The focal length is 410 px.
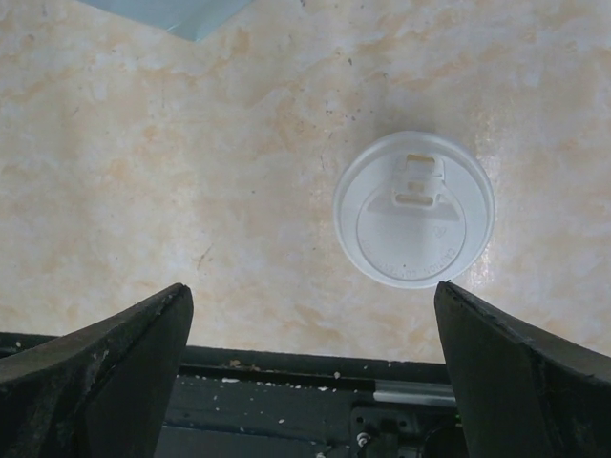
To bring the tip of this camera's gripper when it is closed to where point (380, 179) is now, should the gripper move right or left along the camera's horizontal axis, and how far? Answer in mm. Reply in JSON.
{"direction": "right", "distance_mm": 37}

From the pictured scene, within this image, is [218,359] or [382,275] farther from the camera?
[218,359]

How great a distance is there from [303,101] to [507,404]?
284 millimetres

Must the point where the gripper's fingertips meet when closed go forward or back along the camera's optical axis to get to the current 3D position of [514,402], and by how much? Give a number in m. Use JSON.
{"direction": "back", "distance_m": 0.063}

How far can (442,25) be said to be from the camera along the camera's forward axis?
0.296 metres

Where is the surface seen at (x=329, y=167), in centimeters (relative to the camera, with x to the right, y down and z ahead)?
(2.0, -5.1, 34.2)

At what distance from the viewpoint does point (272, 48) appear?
0.326 meters

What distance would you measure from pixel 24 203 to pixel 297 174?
0.278m

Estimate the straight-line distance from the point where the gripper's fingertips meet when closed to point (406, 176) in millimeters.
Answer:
96

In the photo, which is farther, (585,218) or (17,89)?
(17,89)

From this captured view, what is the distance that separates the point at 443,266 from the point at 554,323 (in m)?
0.183

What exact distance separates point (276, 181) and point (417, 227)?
161 millimetres

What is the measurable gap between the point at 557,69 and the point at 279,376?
1.169 feet

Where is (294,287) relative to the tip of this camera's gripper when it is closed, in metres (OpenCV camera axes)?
(-0.012, 0.032, 0.229)

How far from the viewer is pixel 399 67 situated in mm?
310

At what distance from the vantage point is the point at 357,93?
32.2 cm

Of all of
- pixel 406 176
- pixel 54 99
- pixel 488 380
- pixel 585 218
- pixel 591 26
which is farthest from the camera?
pixel 54 99

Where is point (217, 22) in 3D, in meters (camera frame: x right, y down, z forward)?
(-0.069, -0.163, 0.329)

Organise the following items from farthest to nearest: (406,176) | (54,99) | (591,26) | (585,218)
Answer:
(54,99) → (585,218) → (591,26) → (406,176)

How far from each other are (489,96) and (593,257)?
153 millimetres

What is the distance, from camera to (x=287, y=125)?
0.340 metres

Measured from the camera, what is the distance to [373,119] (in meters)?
0.324

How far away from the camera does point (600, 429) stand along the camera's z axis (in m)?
0.059

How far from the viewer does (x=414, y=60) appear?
30.6cm

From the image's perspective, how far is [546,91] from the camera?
0.961 ft

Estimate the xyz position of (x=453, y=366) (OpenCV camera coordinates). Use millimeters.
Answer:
(46, 43, 124)

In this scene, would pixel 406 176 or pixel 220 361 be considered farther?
pixel 220 361
